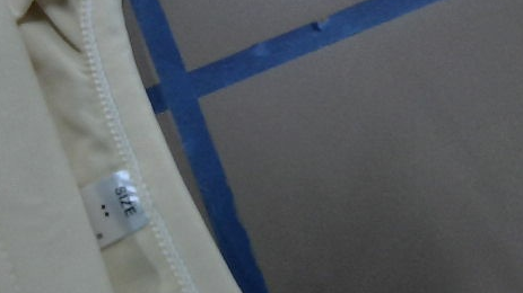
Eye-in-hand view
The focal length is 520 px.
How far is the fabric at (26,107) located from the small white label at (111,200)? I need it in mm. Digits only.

40

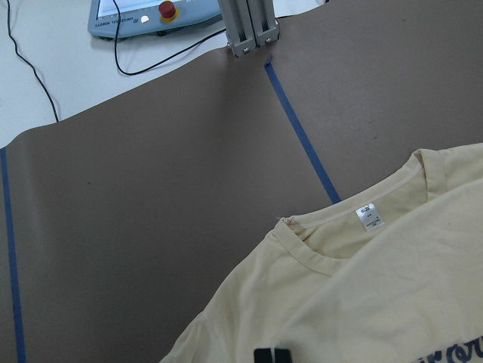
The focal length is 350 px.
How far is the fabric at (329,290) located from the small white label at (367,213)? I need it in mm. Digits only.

99

